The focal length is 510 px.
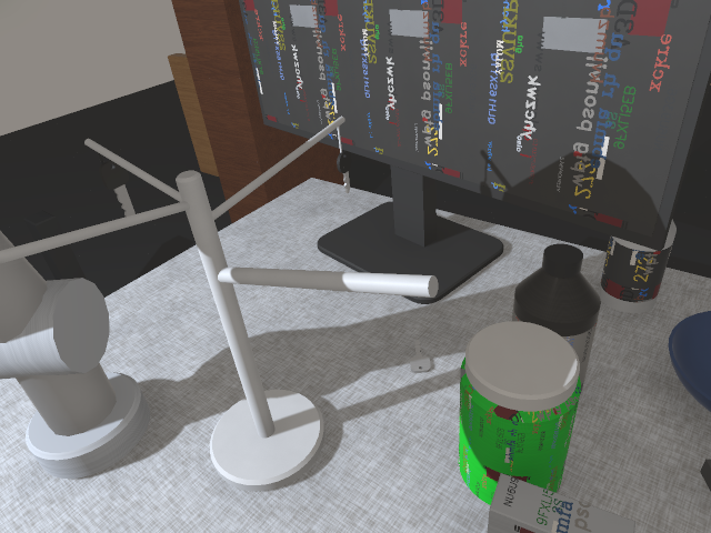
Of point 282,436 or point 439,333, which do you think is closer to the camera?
point 282,436

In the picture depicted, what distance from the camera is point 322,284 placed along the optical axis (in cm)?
29.7

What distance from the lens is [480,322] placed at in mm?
567

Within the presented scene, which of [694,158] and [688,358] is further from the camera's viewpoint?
[694,158]

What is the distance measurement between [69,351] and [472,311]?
1.322 feet

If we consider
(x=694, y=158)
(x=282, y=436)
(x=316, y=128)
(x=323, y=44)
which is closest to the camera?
(x=282, y=436)

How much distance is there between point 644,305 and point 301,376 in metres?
0.375

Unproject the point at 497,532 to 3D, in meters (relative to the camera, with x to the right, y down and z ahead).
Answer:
(0.090, 0.169, 0.324)

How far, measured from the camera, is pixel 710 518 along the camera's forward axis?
14.56 inches

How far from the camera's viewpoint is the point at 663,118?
39.0 centimetres

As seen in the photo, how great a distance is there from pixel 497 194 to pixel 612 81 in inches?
6.45

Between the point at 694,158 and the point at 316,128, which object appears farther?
the point at 694,158

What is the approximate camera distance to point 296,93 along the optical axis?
0.731m

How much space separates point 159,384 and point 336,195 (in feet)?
1.456

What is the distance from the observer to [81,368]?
0.406 m

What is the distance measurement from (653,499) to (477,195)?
2023 millimetres

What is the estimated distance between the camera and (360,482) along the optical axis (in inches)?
16.57

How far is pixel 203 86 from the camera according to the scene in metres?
1.752

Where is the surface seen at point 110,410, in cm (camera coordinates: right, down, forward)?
(-22.3, 13.1, 46.5)

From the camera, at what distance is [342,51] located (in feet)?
2.035

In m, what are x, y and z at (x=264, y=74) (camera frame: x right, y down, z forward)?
(-0.136, -0.289, 0.768)

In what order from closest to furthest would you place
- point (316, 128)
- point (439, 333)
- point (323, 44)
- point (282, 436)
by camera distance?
point (282, 436)
point (439, 333)
point (323, 44)
point (316, 128)

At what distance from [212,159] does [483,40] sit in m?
2.470
